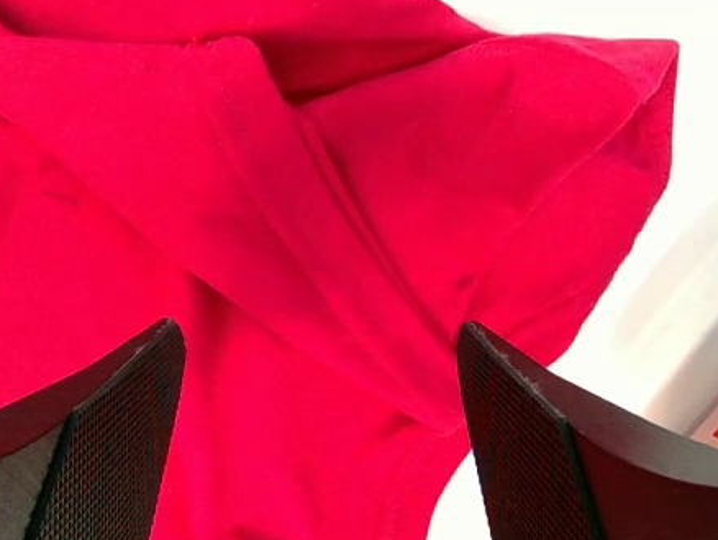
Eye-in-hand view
Query: depth of the spot at 518,470
Use inches. A rough figure will do. Write numbers in words.
Result: four inches
Query: depth of the spot at 294,417
Use inches. A rough figure will do. Write numbers in words.
Result: nine inches
Query: depth of the spot at 95,507
Use inches. A rough figure will do. Write numbers in words.
Result: four inches
Query: depth of the spot at 449,13
Use inches. A rough figure will do. Write numbers in words.
Result: eight inches
Query: depth of the spot at 2,32
Use inches. A rough figure will do. Write numbers in words.
Result: seven inches
